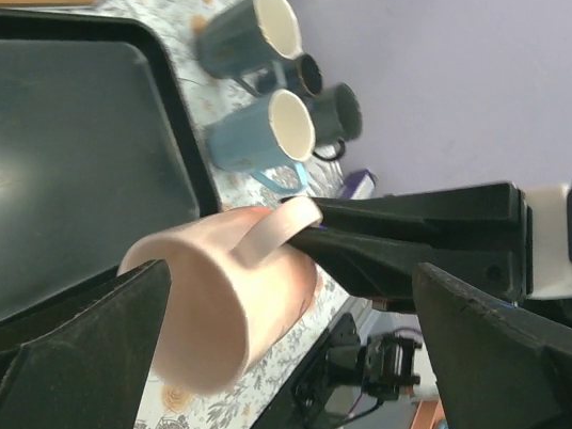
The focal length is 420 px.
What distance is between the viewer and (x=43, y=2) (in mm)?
365

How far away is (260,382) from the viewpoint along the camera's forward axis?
1.742 feet

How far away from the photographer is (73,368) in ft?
0.28

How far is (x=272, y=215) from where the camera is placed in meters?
0.20

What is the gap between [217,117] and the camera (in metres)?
0.54

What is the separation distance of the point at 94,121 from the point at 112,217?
0.09 m

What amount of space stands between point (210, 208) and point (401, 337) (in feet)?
1.03

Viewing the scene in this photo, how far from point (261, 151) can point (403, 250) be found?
0.903 feet

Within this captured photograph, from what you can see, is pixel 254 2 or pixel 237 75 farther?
pixel 237 75

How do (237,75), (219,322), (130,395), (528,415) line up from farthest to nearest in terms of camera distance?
(237,75), (219,322), (130,395), (528,415)

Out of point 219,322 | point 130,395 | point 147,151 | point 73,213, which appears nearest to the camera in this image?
point 130,395

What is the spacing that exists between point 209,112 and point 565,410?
51.2 cm

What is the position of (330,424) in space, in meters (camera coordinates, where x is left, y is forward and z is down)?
(-0.067, 0.625, 0.317)

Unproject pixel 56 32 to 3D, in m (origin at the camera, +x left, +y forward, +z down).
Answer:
(0.205, 0.374, -0.162)

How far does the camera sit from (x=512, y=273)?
0.20m

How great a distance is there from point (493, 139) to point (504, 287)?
561 mm

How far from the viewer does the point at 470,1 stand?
624 mm

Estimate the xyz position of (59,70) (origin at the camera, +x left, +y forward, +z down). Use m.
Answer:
(0.205, 0.380, -0.130)

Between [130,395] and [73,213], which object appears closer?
[130,395]

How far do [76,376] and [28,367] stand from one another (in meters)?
0.02

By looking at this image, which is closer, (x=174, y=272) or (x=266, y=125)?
(x=174, y=272)

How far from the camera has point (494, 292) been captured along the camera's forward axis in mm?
198

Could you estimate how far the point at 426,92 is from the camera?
27.67 inches
